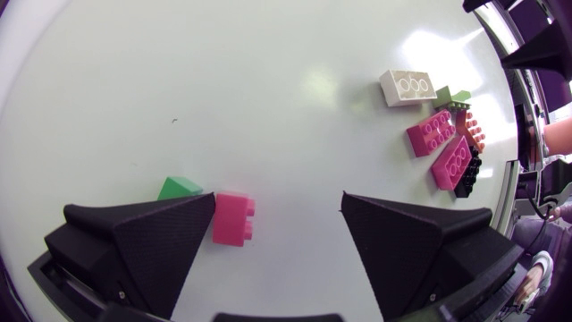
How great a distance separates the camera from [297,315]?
132mm

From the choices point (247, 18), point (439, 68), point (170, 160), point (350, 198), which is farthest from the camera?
point (439, 68)

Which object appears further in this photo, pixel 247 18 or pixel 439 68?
pixel 439 68

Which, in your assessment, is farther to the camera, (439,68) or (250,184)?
(439,68)

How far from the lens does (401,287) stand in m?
0.049

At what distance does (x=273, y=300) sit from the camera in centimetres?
13.3

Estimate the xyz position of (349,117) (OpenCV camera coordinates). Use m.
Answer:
(0.063, -0.024, 0.166)

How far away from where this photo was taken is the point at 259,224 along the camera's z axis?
14.3 cm

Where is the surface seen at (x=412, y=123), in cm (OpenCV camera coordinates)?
(14.0, -2.2, 17.5)

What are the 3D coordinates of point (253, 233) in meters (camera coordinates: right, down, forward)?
(-0.017, 0.066, 0.141)

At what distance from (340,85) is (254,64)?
77 mm

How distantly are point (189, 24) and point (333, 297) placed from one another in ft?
0.953

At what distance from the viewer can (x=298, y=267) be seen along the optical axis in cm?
14.1

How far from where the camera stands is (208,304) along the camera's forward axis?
0.125 meters

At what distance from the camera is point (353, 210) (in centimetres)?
9.2

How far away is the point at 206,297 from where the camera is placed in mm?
127

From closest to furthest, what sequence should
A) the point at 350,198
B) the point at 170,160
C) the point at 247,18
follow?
the point at 350,198, the point at 170,160, the point at 247,18

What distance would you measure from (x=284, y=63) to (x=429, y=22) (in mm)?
288

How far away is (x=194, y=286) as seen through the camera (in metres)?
0.127

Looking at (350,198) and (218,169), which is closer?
(350,198)

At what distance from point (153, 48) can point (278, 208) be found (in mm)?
185

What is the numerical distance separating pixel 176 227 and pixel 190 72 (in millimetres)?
132

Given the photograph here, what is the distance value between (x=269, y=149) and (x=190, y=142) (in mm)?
61
